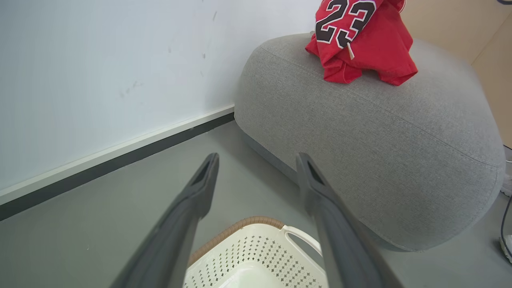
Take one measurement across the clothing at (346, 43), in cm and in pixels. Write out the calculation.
Physical size ≈ 17.5 cm
Edge pixels: (308, 43), (412, 43)
Size in pixels = 412 - 308 = 104 px
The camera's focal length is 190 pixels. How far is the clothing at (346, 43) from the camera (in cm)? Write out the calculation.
Depth = focal length × physical size / size in pixels = 190 × 17.5 / 104 = 32.0 cm
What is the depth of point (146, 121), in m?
0.471
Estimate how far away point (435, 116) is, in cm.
30.2
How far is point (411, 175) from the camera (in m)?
0.307
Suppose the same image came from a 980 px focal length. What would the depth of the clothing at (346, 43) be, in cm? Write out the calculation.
Depth = focal length × physical size / size in pixels = 980 × 17.5 / 104 = 164.9 cm
